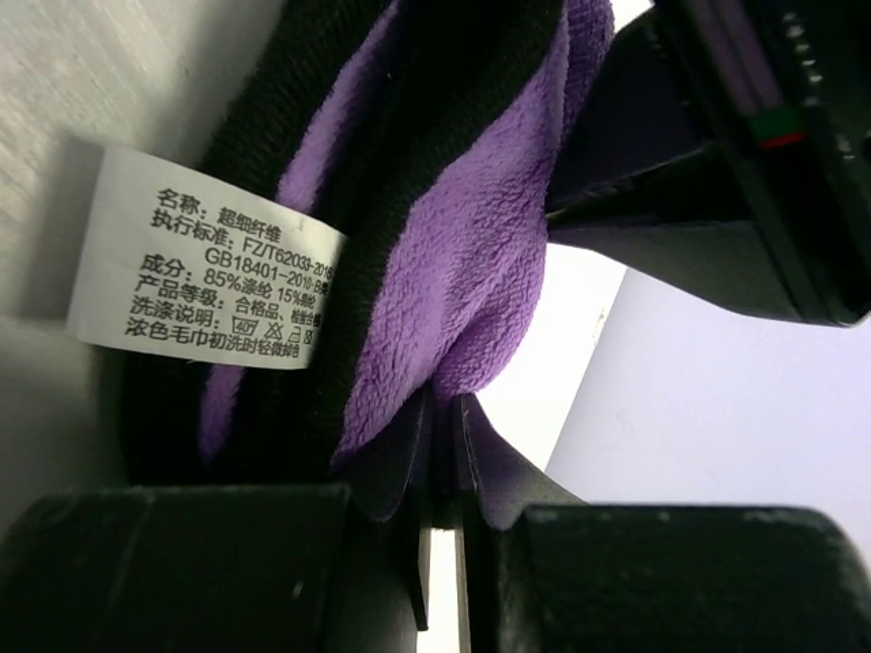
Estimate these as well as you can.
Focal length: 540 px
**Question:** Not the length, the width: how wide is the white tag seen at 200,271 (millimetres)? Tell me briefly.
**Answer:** The true width of the white tag seen at 200,271 is 22 mm.

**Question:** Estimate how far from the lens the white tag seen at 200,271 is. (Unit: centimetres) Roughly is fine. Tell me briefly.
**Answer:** The white tag seen at 200,271 is at a depth of 6 cm.

